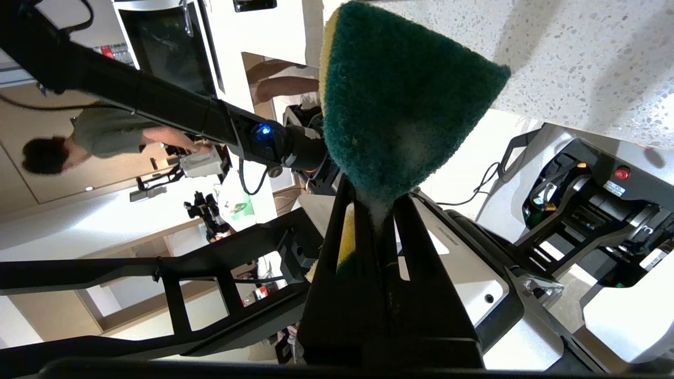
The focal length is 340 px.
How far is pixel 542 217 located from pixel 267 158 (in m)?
0.86

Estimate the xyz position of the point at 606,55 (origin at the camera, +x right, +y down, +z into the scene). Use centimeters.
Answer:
(18.5, -9.3, 23.1)

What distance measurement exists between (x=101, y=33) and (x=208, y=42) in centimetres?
40.5

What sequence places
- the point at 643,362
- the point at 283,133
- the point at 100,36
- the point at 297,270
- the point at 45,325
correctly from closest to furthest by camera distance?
the point at 297,270 < the point at 283,133 < the point at 643,362 < the point at 100,36 < the point at 45,325

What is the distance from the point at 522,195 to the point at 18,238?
3551mm

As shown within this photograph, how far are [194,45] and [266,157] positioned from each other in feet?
3.13

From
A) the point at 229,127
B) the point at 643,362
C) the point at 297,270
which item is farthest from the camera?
the point at 643,362

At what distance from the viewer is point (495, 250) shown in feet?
1.82

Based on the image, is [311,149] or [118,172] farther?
[118,172]

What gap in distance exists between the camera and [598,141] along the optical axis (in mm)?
792

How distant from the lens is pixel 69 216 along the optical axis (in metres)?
2.91

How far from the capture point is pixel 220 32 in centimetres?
118.5

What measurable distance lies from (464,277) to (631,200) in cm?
71.7

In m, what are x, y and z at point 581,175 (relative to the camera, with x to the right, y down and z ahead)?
(0.651, -0.038, 0.900)

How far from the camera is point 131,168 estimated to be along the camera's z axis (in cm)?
319.7

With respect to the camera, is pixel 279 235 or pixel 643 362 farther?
pixel 643 362

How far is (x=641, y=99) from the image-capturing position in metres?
0.22

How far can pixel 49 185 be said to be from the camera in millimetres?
2926

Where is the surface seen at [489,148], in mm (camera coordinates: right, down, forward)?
(546, -148, 1216)

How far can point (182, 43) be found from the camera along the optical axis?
126.4 centimetres

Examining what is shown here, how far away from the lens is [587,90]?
24.8 cm

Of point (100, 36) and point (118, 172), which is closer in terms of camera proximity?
point (100, 36)

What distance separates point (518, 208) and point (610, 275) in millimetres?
295
